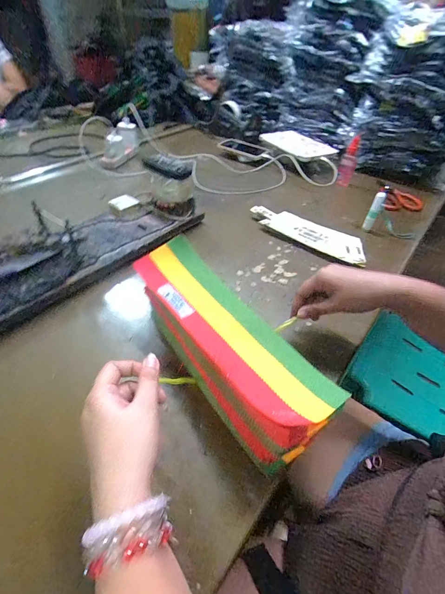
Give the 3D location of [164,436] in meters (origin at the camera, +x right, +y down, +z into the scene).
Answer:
(-0.064, 0.154, 0.328)

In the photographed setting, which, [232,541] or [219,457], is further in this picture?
[219,457]

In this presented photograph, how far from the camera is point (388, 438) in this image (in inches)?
17.02

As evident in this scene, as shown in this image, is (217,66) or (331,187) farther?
(217,66)

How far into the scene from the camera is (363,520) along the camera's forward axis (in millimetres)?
319

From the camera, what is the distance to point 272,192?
776 mm

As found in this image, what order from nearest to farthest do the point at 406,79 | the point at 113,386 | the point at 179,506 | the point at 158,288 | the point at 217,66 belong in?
the point at 113,386 → the point at 179,506 → the point at 158,288 → the point at 406,79 → the point at 217,66

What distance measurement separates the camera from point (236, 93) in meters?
1.039

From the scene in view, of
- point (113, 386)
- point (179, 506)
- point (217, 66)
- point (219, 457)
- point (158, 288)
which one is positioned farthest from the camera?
point (217, 66)

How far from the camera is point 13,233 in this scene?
78.6cm

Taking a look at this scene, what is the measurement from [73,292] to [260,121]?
3.019 ft

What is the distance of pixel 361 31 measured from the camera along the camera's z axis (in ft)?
2.439

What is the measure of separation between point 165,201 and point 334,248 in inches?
13.72

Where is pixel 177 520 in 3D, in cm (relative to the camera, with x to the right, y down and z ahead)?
(-4.1, 20.7, 27.4)

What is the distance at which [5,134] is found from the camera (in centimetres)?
98.3

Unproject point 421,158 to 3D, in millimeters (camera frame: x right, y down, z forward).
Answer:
(530, -369, 790)

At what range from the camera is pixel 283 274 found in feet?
1.765

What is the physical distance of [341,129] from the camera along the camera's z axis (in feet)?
2.887

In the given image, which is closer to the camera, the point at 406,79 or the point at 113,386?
the point at 113,386

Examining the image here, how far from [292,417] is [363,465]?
0.801 feet

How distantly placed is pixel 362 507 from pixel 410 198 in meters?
0.752

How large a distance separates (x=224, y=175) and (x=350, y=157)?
350 millimetres

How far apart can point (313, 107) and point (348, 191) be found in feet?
1.030
